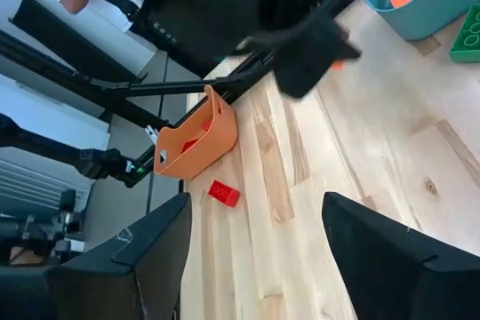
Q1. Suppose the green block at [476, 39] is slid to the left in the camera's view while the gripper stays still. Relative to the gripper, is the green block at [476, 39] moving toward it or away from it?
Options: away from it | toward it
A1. toward it

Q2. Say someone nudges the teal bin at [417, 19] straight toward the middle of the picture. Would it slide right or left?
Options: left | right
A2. left

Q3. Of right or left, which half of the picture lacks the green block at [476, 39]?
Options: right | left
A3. left

